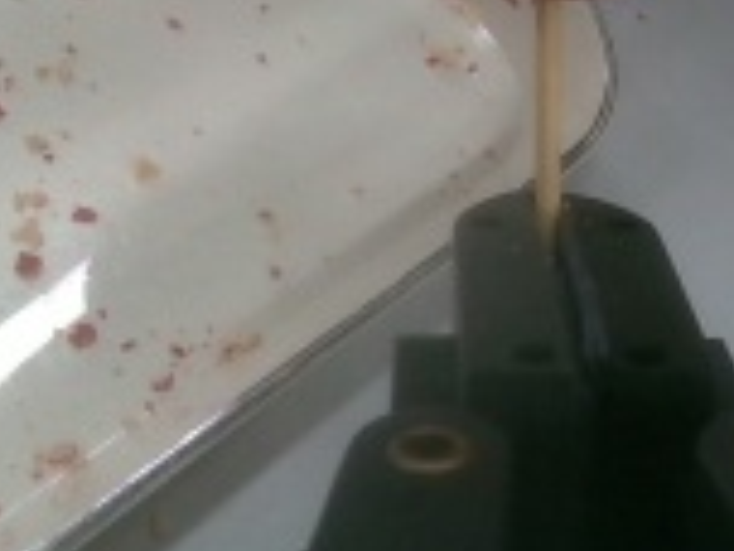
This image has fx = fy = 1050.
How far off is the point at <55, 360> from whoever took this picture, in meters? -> Approximately 0.13 m.
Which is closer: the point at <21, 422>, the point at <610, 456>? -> The point at <610, 456>.
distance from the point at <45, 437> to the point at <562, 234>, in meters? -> Approximately 0.06 m.
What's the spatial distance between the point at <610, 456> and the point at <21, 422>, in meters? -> Approximately 0.07 m.
